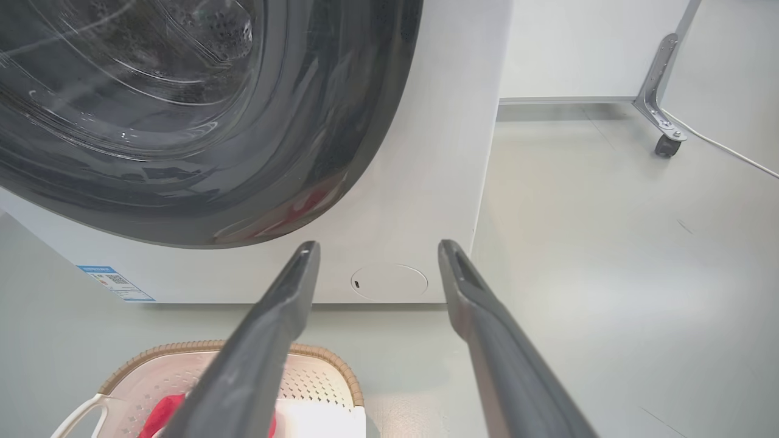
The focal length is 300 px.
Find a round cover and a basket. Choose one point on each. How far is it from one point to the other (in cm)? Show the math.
Round cover: pixel (390, 282), depth ≈ 46.3 cm
Basket: pixel (316, 383), depth ≈ 38.3 cm
Offset across the image ≈ 15.1 cm
Depth offset = 46.3 - 38.3 = 8.0 cm
Straight-line distance = sqrt(offset across the image^2 + depth offset^2) = sqrt(15.1^2 + 8.0^2) = 17.1 cm
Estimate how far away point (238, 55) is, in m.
0.27
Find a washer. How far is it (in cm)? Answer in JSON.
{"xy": [414, 183], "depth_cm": 32.8}
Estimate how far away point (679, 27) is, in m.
0.69
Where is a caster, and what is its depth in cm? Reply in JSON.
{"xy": [667, 145], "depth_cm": 73.6}
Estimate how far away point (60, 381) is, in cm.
49.3
